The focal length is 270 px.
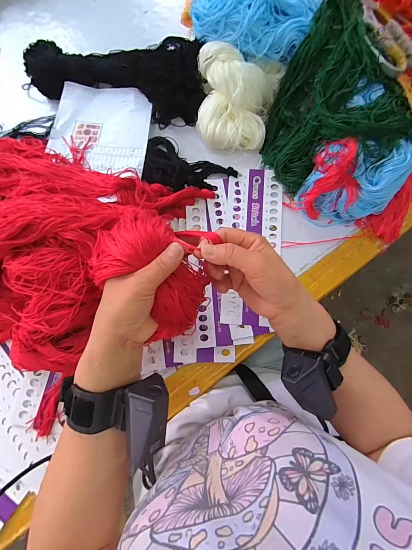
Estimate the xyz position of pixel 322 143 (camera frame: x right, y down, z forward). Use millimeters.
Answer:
(171, -194, 377)

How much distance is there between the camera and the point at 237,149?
0.416m

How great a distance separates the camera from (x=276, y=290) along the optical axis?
0.241 metres

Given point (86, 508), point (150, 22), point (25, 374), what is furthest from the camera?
point (150, 22)

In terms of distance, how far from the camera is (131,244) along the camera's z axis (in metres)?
0.237

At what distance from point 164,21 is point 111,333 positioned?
0.552m

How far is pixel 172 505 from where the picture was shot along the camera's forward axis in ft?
0.657

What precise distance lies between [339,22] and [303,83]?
0.074m

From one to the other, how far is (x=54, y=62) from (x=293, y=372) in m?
0.565

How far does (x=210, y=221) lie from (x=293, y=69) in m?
0.246

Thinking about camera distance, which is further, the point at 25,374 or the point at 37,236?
the point at 25,374

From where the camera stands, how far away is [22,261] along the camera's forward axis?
32.9 cm

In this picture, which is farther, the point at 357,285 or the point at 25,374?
the point at 357,285

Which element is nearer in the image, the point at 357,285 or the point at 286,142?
the point at 286,142

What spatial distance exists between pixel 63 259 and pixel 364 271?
1.113 m

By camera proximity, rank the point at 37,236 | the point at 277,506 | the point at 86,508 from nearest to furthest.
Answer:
the point at 277,506 < the point at 86,508 < the point at 37,236

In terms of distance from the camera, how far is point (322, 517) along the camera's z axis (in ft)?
0.547

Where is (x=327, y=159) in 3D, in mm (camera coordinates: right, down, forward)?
(174, -167, 371)

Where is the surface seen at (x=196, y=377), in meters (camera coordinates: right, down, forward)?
(-0.013, 0.140, 0.378)

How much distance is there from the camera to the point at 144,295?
228 mm

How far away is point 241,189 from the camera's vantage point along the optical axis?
0.413 m

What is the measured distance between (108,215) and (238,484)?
0.996 ft

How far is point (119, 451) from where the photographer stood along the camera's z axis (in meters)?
0.256
